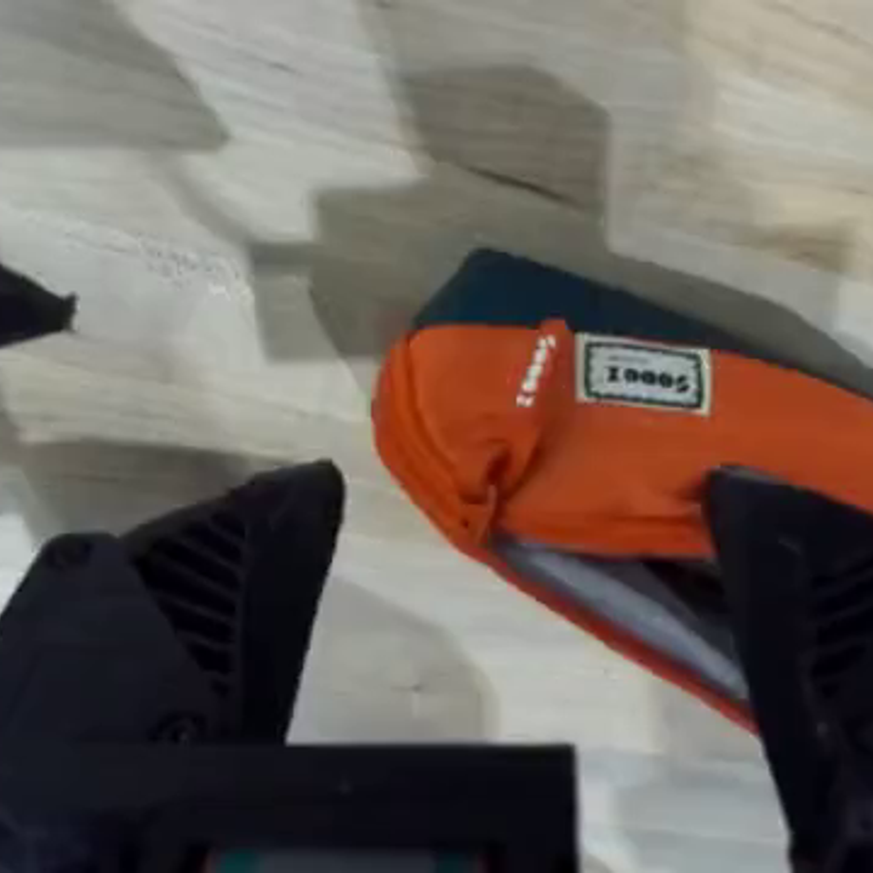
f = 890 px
**Not the pixel distance, the real one: how far is the small white label @ x=634, y=372 from the orange fabric @ x=573, y=474 (inches)?**
1.6 inches.

**Can you estimate how long the small white label @ x=634, y=372 is (inches)?**
1.5 inches.

